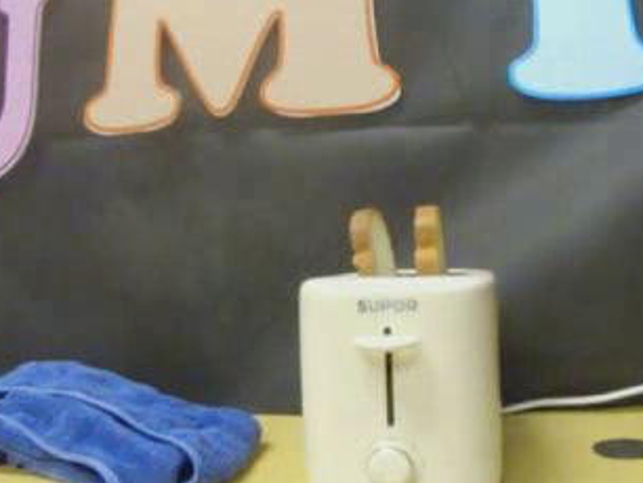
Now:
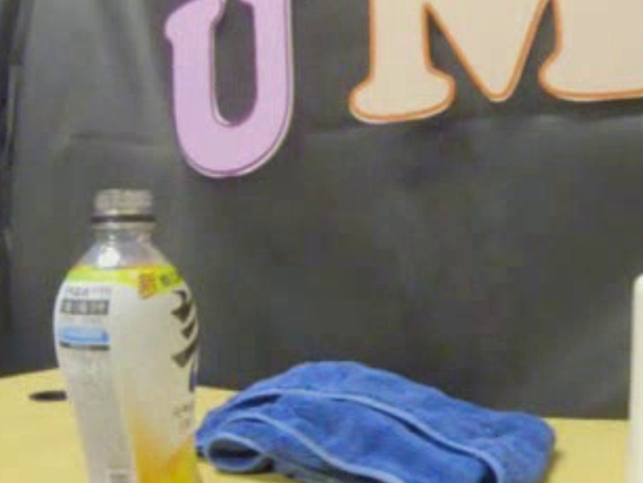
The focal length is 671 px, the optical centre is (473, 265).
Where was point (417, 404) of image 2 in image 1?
[127, 399]
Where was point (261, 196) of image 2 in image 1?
[3, 202]
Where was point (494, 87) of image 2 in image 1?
[217, 102]
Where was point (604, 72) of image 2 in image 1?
[318, 89]
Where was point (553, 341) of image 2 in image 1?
[270, 341]
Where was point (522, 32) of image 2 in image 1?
[247, 50]
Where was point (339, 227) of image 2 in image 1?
[71, 235]
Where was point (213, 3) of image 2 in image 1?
out of view
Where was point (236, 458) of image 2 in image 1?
out of view
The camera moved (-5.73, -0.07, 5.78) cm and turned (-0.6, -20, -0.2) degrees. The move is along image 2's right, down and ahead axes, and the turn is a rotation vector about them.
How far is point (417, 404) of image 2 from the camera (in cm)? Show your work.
Same point in image 1: (127, 399)
Lens distortion: too large to triangulate
Estimated depth: about 51.2 cm
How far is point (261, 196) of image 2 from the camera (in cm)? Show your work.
Same point in image 1: (3, 202)
Lens distortion: too large to triangulate
Estimated depth: about 82.5 cm
